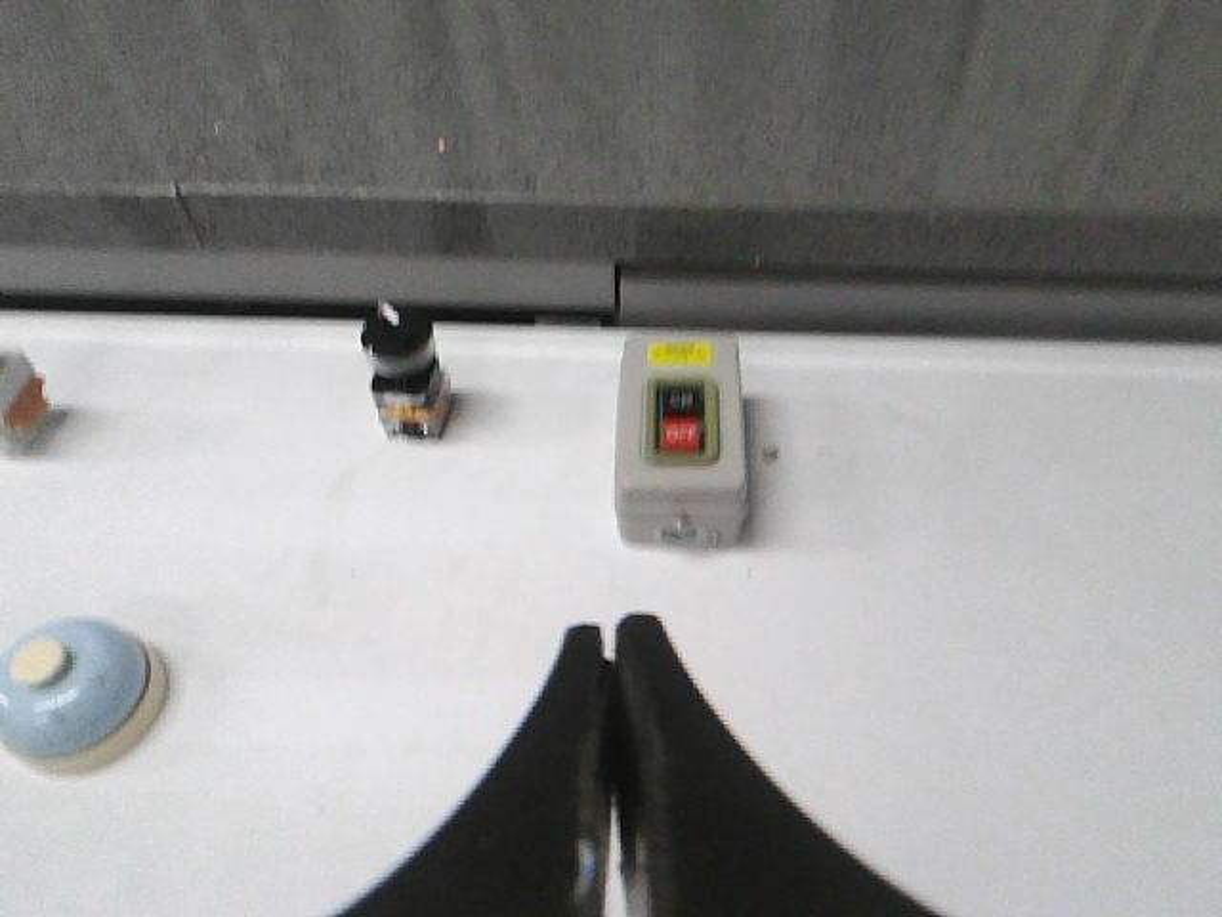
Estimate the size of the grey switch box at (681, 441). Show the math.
Real span ≈ 10.3 cm
Edge pixels: (681, 335), (681, 545)
Span in the image = 545 - 335 = 210 px
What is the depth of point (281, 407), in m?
0.50
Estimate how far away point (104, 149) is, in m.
0.50
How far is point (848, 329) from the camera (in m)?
0.54
